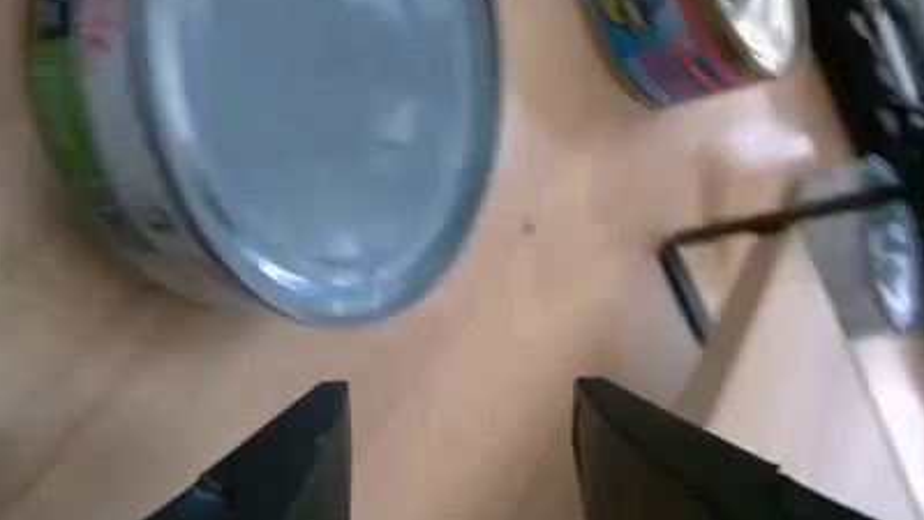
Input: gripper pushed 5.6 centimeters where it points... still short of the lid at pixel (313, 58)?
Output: nope
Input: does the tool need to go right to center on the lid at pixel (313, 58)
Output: nope
